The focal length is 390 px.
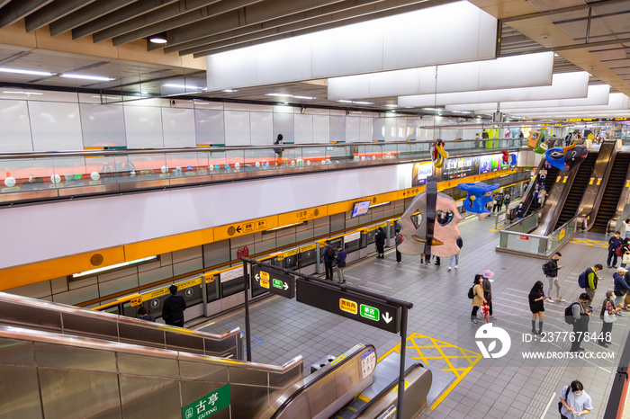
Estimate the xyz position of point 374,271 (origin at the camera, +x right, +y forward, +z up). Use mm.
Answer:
(2201, 14195, -2267)

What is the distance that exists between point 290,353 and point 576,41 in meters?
7.52

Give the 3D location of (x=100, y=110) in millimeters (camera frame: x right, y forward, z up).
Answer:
(-7080, 12734, 3280)

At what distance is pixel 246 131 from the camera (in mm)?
17078

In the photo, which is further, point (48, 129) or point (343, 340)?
point (48, 129)

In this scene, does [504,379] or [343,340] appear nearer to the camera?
[504,379]

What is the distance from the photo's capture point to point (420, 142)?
562 inches

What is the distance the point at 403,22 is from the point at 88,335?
621 centimetres

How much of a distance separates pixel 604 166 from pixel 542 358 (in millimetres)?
19319

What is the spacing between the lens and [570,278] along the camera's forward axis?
12906mm

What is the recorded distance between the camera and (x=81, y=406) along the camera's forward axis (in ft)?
11.6

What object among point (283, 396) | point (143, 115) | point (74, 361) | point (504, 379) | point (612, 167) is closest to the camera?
point (74, 361)

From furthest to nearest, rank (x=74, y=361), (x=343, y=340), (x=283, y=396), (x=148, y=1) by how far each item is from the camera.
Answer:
(x=343, y=340) → (x=283, y=396) → (x=148, y=1) → (x=74, y=361)

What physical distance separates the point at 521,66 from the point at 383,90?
3.43 meters

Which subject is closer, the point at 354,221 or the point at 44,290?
the point at 44,290

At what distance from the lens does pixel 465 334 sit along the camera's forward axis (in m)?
9.41

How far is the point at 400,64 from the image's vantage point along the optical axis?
6.12 meters

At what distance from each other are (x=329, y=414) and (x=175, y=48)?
725cm

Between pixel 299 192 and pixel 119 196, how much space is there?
16.1 feet

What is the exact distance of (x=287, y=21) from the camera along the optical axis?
17.7ft

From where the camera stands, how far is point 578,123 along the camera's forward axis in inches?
569

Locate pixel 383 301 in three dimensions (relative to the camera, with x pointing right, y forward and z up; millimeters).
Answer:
(888, 4977, -1189)

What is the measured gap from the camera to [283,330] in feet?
32.0
